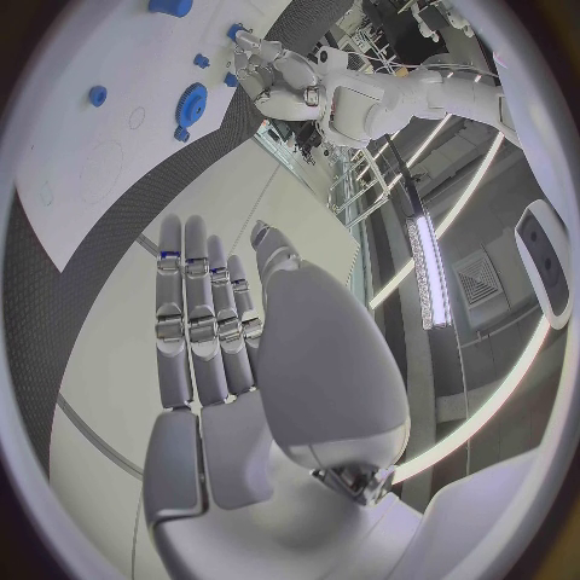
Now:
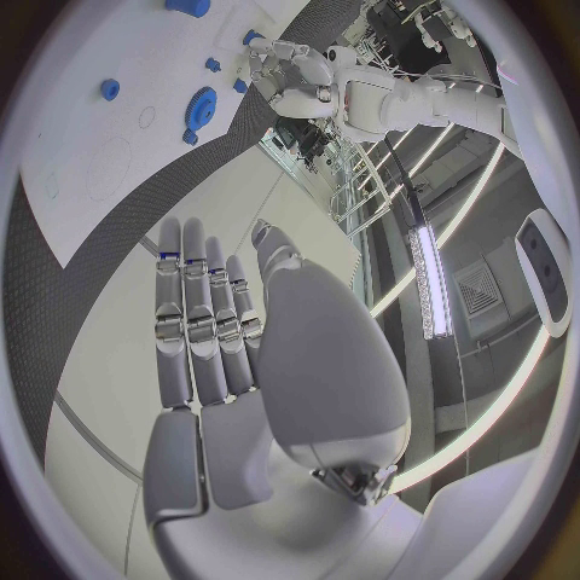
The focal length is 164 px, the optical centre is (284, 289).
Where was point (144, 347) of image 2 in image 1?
[144, 345]
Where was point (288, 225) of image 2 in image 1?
[285, 217]
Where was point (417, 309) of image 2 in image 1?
[416, 300]
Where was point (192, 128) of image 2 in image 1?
[183, 125]
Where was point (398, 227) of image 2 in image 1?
[396, 217]
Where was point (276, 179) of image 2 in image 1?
[272, 172]
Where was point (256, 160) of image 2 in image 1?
[252, 153]
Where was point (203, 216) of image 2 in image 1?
[203, 213]
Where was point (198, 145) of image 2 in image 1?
[190, 141]
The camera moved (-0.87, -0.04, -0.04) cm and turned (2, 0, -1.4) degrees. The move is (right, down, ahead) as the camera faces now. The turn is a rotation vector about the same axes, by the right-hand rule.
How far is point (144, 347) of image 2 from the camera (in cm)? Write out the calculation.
In image 1: (144, 345)
Lens distortion: too large to triangulate
Estimated depth: about 72.2 cm
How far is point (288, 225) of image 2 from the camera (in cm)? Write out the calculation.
In image 1: (285, 217)
Lens distortion: too large to triangulate
Estimated depth: about 124.4 cm
